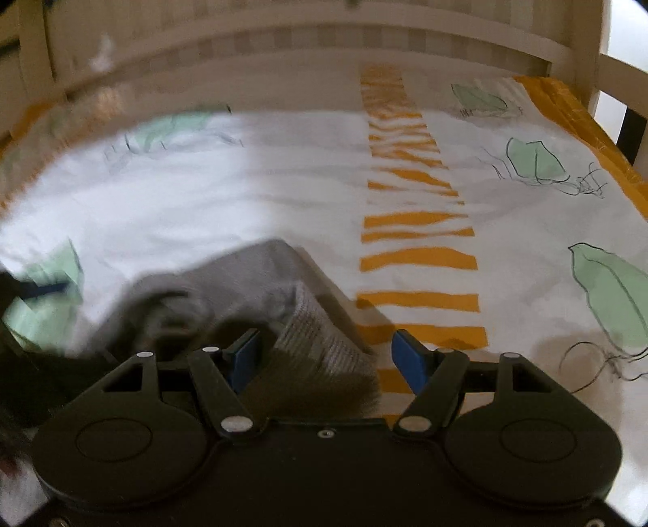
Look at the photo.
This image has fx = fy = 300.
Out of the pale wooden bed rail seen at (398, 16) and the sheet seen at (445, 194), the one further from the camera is the pale wooden bed rail.
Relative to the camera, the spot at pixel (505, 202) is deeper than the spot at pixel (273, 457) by 23 cm.
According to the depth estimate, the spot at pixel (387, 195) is 29 cm from the camera.
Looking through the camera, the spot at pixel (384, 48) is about 62 cm away.
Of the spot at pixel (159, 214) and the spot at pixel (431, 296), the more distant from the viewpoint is the spot at pixel (159, 214).
